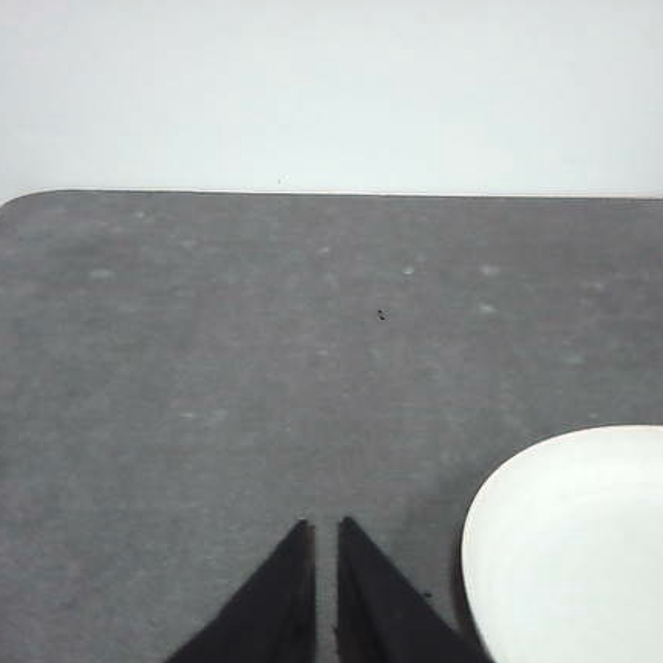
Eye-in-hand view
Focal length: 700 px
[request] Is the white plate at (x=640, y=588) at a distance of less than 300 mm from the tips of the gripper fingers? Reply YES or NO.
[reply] YES
